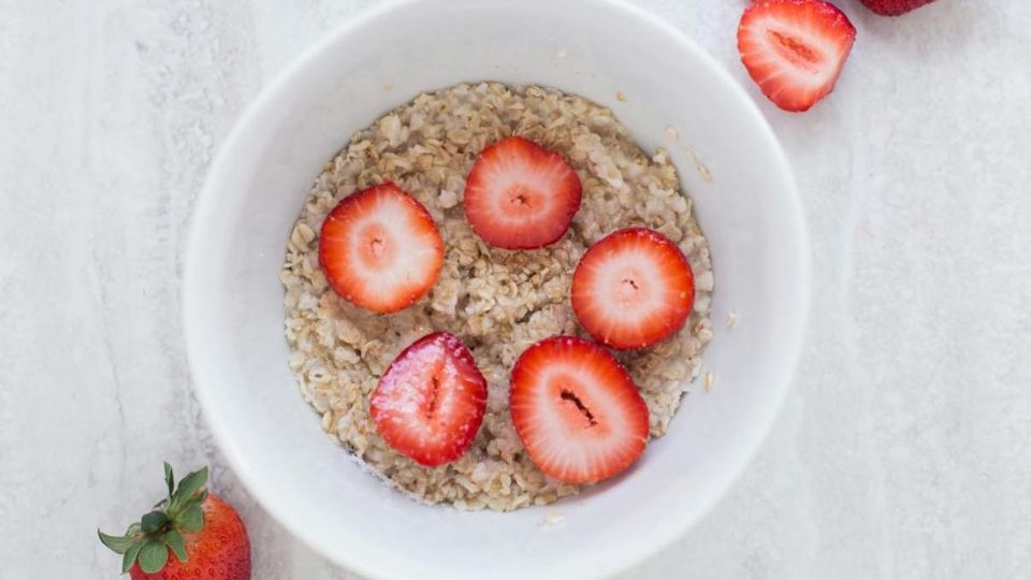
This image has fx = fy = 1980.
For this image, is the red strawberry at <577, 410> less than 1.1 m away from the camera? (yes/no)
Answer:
Yes.
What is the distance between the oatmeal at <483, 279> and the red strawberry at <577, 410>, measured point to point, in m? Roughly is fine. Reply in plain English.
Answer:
The red strawberry at <577, 410> lies at a distance from the oatmeal at <483, 279> of about 0.04 m.
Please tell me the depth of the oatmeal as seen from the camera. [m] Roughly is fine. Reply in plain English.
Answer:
The z-distance from the camera to the oatmeal is 0.50 m.
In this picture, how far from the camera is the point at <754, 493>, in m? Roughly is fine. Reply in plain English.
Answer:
The point at <754, 493> has a depth from the camera of 0.52 m.
